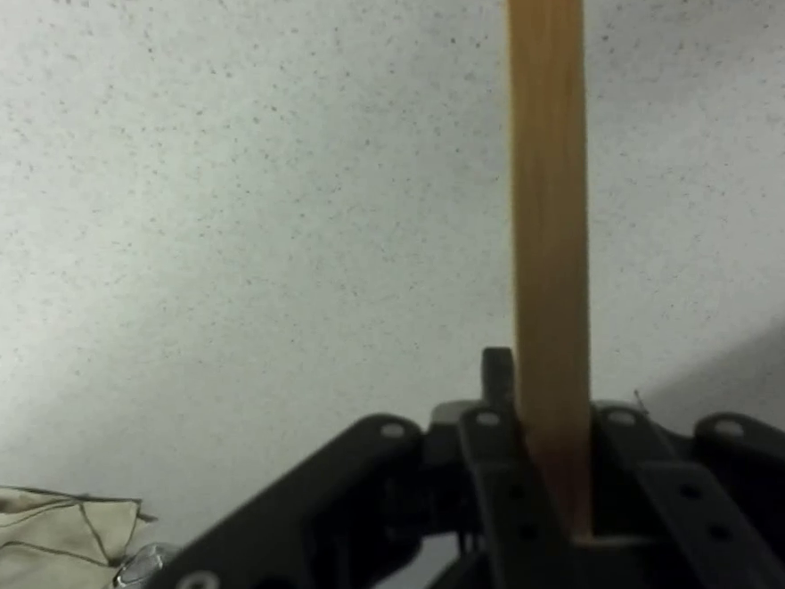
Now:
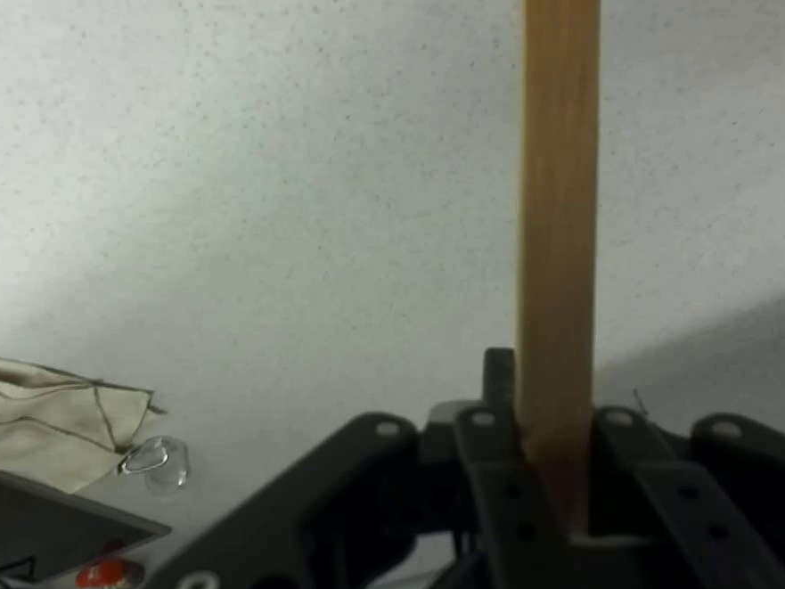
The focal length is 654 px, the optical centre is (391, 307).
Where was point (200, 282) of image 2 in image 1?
[177, 387]
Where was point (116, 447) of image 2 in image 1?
[109, 561]
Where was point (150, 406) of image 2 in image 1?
[139, 515]
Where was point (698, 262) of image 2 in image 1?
[671, 312]
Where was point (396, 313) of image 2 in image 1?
[379, 394]
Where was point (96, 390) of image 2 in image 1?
[82, 506]
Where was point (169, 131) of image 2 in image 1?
[127, 248]
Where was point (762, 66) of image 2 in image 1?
[700, 124]
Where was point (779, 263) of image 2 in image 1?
[751, 303]
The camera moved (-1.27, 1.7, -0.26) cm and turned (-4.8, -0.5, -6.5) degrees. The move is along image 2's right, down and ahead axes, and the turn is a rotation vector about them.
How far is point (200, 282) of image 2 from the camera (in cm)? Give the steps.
Match in image 1: (177, 387)
Lens distortion: small
Without the rotation = (177, 387) rotated by (4.8, 0.5, 6.5) degrees = (180, 308)
Disparity in y = 308 − 282 = 26 px
Pixels from centre = 308 − 307 = 1 px
Depth = (focal length × move down − pixels from centre × move ahead) / disparity = (654 × 1.7 − 1 × (-0.26)) / 26 = (1111.8 − (-0.26)) / 26 = 1112.06 / 26 = 42.8 cm
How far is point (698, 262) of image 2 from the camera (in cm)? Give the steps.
Match in image 1: (671, 312)
Lens distortion: small
Without the rotation = (671, 312) rotated by (4.8, 0.5, 6.5) degrees = (679, 289)
Disparity in y = 289 − 262 = 27 px
Pixels from centre = 289 − 307 = -18 px
Depth = (focal length × move down − pixels from centre × move ahead) / disparity = (654 × 1.7 − (-18) × (-0.26)) / 27 = (1111.8 − 4.68) / 27 = 1107.12 / 27 = 41.0 cm
